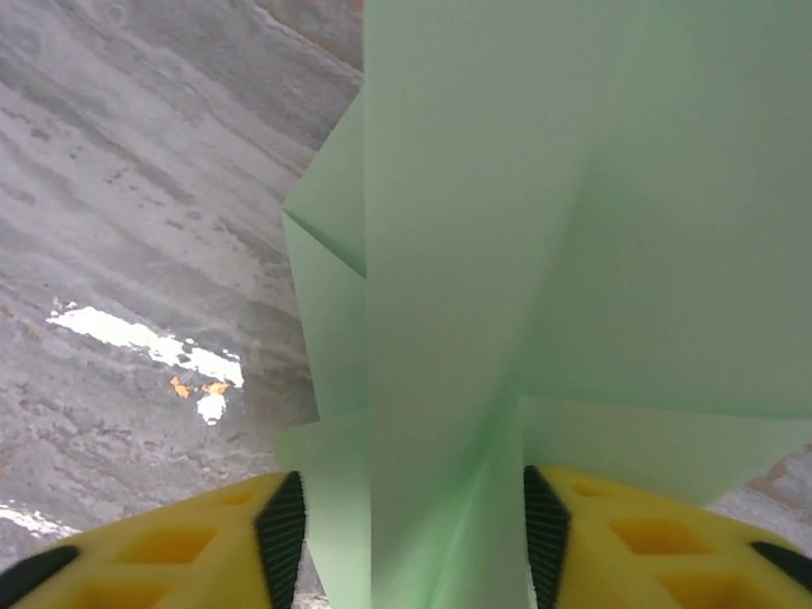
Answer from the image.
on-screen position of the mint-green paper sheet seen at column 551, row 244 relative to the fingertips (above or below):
above
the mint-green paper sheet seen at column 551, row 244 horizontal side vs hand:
right
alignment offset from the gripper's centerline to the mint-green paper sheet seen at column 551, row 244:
right: 2.5 cm; up: 4.3 cm
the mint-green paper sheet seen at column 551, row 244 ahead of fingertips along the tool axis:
1.8 cm
